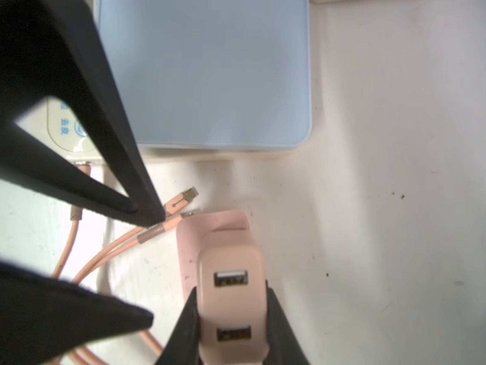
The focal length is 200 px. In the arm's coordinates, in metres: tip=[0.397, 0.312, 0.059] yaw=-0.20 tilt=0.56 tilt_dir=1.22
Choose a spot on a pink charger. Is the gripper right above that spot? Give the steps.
Pink charger: pixel (231, 252)
Where the gripper would land: (234, 298)
Offset right in the image ≈ -0.003 m
Offset up in the image ≈ 0.025 m
Image right, in the arm's axes = (cos(yaw), sin(yaw)) = (cos(-0.20), sin(-0.20)) = (0.980, -0.199)
Image up, in the arm's axes = (-sin(yaw), cos(yaw)) = (0.199, 0.980)
Move = offset right * image right + offset up * image up = -0.003 * (0.980, -0.199) + 0.025 * (0.199, 0.980) = (0.002, 0.025) m
Target = tip + move = (0.397, 0.312) + (0.002, 0.025) = (0.399, 0.337) m
Length of the move = sqrt(0.002^2 + 0.025^2) = 0.025 m
Lined up (within 0.02 m)? 0.025 >= 0.02, so no
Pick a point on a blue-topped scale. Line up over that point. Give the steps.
Blue-topped scale: pixel (207, 72)
Where the gripper would land: (234, 298)
Offset right in the image ≈ -0.014 m
Offset up in the image ≈ 0.111 m
Image right, in the arm's axes = (cos(yaw), sin(yaw)) = (cos(-0.20), sin(-0.20)) = (0.980, -0.199)
Image up, in the arm's axes = (-sin(yaw), cos(yaw)) = (0.199, 0.980)
Move = offset right * image right + offset up * image up = -0.014 * (0.980, -0.199) + 0.111 * (0.199, 0.980) = (0.008, 0.112) m
Target = tip + move = (0.397, 0.312) + (0.008, 0.112) = (0.405, 0.424) m
Length of the move = sqrt(0.008^2 + 0.112^2) = 0.112 m
Already lined up (within 0.02 m)? 0.112 >= 0.02, so no
